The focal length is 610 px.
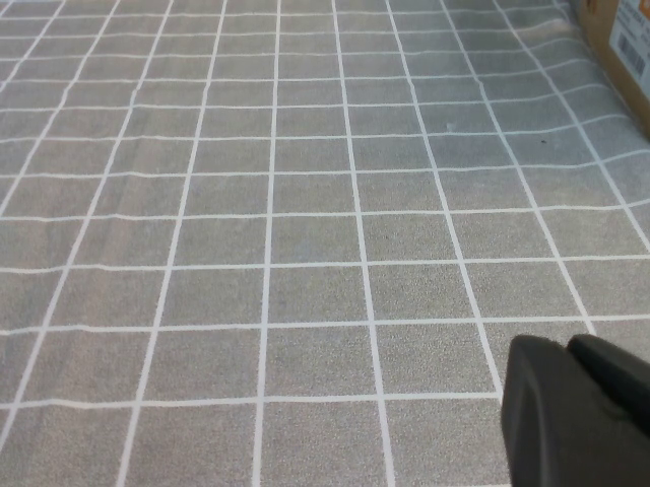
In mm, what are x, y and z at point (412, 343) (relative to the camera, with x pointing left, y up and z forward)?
(-39, -37, 265)

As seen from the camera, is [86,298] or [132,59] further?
[132,59]

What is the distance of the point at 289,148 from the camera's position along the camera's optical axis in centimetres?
37.6

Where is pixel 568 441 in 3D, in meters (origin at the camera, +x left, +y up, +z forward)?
(-0.031, -0.023, 0.077)

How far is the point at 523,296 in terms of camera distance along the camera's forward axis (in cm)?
28.5

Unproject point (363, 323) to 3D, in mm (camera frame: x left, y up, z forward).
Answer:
(-18, -29, 273)

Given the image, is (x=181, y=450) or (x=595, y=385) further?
(x=181, y=450)

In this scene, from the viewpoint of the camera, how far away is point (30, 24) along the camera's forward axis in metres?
0.508

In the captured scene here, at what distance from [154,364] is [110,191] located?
0.422ft

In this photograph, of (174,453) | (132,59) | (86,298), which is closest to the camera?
(174,453)

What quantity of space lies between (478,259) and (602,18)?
0.891ft

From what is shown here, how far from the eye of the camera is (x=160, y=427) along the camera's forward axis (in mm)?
235

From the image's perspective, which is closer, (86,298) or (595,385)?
(595,385)

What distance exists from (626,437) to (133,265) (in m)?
0.257

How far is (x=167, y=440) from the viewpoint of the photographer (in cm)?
23.1

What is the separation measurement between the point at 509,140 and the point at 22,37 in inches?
15.03

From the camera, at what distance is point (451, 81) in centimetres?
43.8

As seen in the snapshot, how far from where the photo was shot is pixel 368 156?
369 mm

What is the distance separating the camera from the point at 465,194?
1.123ft

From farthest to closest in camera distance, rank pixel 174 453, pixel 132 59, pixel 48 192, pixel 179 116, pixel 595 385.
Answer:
pixel 132 59 > pixel 179 116 > pixel 48 192 > pixel 174 453 > pixel 595 385

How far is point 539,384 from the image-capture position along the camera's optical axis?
0.303ft

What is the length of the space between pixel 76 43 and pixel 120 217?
9.01 inches
